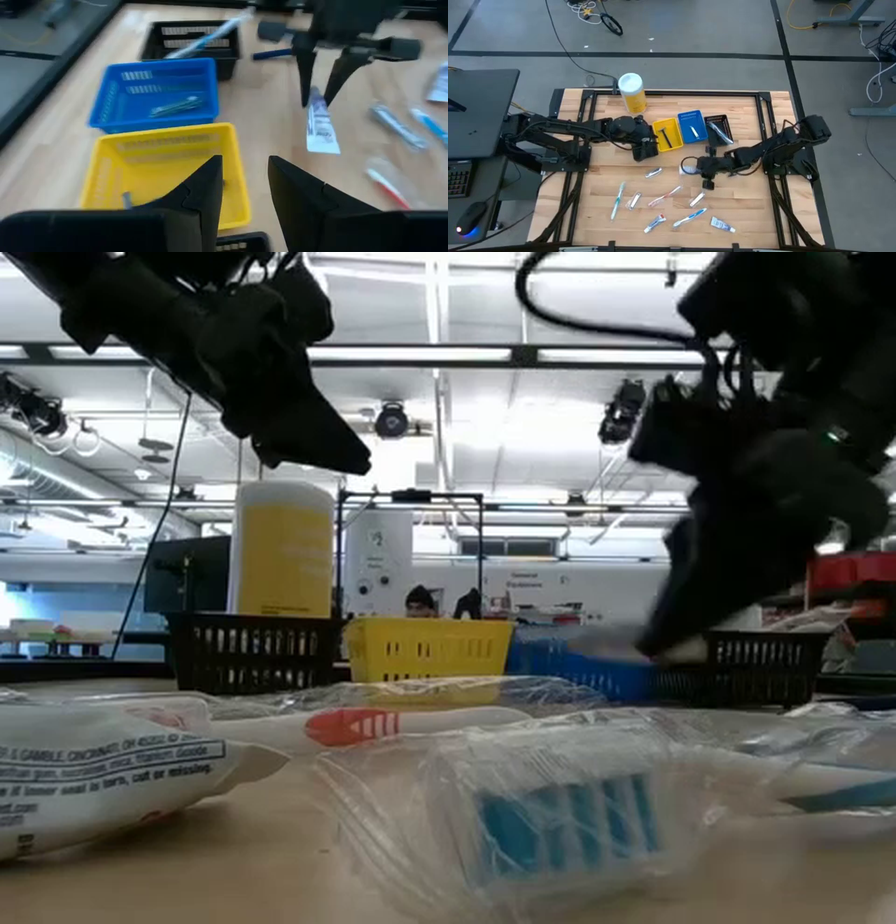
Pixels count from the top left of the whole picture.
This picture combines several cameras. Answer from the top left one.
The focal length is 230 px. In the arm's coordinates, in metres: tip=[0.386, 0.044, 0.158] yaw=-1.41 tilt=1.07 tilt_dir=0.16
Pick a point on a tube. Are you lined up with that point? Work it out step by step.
Tube: pixel (322, 129)
Where the gripper would land if lowered vertically: (239, 236)
Offset right in the picture ≈ 0.103 m
Offset up in the picture ≈ 0.119 m
Picture right, in the arm's axes = (cos(yaw), sin(yaw)) = (cos(-1.41), sin(-1.41)) = (0.160, -0.987)
Picture up, in the arm's axes = (-sin(yaw), cos(yaw)) = (0.987, 0.160)
Move = offset right × picture right + offset up × picture up = 0.103 × (0.160, -0.987) + 0.119 × (0.987, 0.160) = (0.134, -0.083) m
Goal = tip + move = (0.386, 0.044) + (0.134, -0.083) = (0.520, -0.039) m
Length of the move = √(0.134² + (-0.083)²) = 0.158 m
Lined up (within 0.02 m)? 0.158 ≥ 0.02, so no
